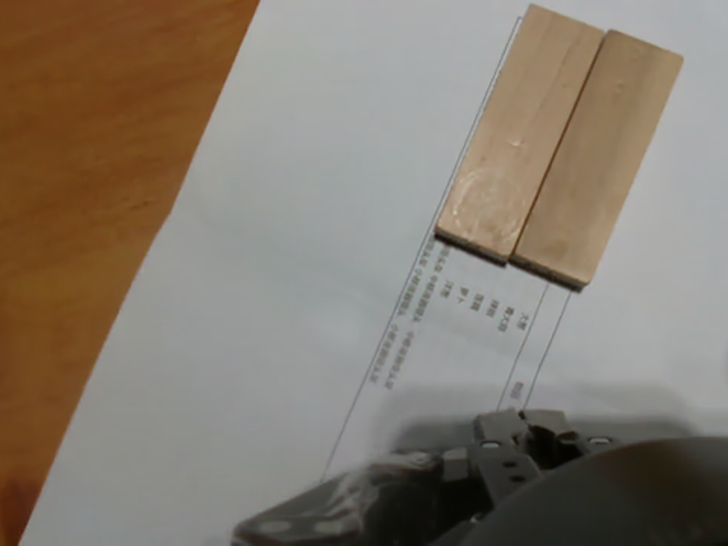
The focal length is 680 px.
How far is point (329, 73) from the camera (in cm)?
22.7
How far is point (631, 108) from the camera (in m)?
0.208
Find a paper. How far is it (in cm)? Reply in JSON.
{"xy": [235, 407], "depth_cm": 21.9}
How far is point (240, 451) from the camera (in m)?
0.218
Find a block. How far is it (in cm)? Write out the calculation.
Position in the image: (552, 52)
Opposite edges: (482, 117), (554, 148)
Span in pixels = sqrt((554 - 482)^2 + (148 - 117)^2) = 78 px
Real span: about 2.4 cm
Depth = focal length * real span / span in pixels = 680 * 2.4 / 78 = 20.9 cm
